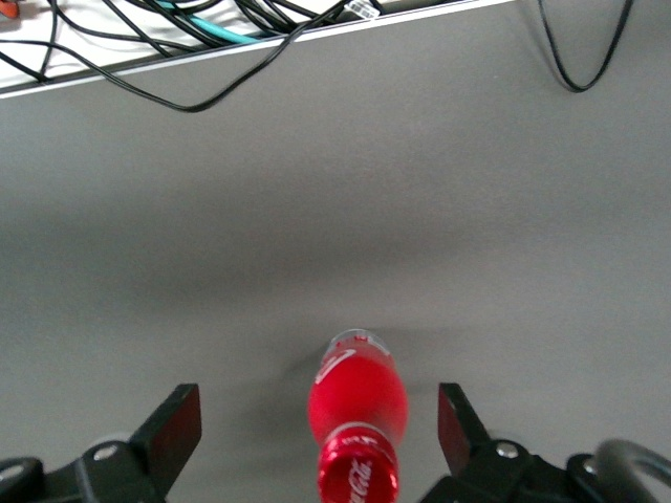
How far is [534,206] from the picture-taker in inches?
12.12

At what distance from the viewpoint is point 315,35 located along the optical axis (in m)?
0.315

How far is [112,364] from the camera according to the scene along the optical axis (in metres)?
0.309

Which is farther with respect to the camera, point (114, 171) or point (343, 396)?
point (114, 171)

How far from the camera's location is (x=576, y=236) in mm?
306

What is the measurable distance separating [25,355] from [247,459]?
0.190 meters

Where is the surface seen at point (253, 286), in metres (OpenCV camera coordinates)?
(-0.067, 0.026, 0.309)

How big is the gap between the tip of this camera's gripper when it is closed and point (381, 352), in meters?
0.093

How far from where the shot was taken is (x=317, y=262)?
0.309 m

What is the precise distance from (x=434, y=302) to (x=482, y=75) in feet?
0.589

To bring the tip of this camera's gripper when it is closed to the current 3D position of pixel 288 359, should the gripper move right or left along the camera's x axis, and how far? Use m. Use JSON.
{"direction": "left", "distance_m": 0.029}

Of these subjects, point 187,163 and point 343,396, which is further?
point 187,163

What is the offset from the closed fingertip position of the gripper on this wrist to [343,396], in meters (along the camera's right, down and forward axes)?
(0.011, 0.008, 0.015)

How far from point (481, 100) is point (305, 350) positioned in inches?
9.29

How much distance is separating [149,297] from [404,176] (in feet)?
0.713

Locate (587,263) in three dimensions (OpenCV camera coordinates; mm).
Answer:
(189, 9, 305)

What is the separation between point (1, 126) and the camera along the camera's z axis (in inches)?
12.50

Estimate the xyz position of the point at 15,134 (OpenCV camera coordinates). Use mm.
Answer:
(-258, -93, 317)

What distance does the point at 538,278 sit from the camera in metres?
0.306

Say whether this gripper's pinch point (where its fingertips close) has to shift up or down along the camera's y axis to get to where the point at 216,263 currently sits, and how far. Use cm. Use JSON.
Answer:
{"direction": "up", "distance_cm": 4.5}

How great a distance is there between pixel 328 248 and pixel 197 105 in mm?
153

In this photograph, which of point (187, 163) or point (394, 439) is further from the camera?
point (187, 163)

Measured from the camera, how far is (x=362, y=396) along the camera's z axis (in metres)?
0.168

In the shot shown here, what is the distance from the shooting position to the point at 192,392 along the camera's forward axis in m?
0.136

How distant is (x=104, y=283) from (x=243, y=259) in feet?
0.364
